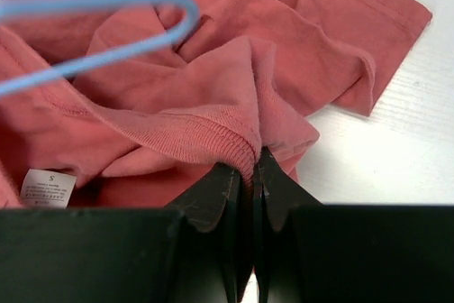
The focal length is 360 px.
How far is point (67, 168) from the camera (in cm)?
20.2
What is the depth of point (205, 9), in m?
0.237
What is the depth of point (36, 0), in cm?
24.5
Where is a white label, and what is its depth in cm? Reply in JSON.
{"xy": [45, 188], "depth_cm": 19.4}
